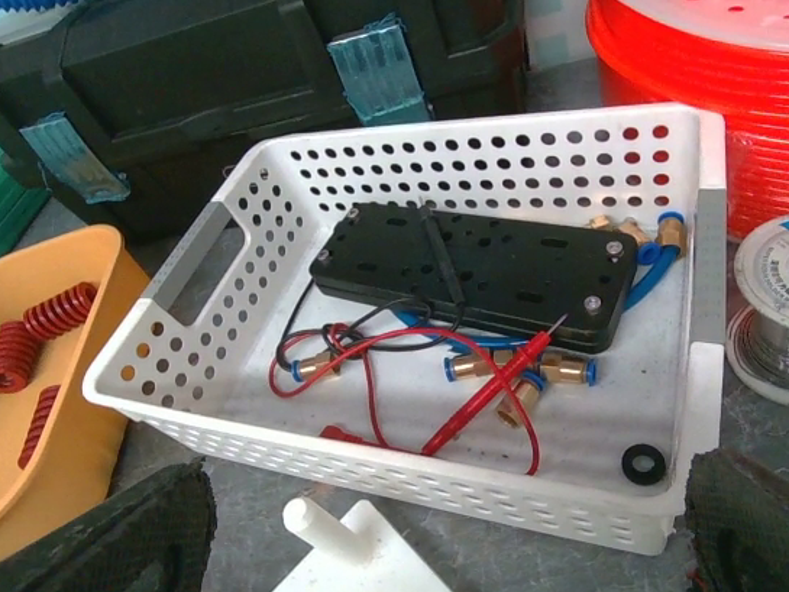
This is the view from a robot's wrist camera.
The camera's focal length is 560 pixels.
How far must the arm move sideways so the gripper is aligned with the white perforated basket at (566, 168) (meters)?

0.074 m right

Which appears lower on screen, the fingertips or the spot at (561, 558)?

the spot at (561, 558)

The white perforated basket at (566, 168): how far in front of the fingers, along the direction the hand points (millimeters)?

254 mm

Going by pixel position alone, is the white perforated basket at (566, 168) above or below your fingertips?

above

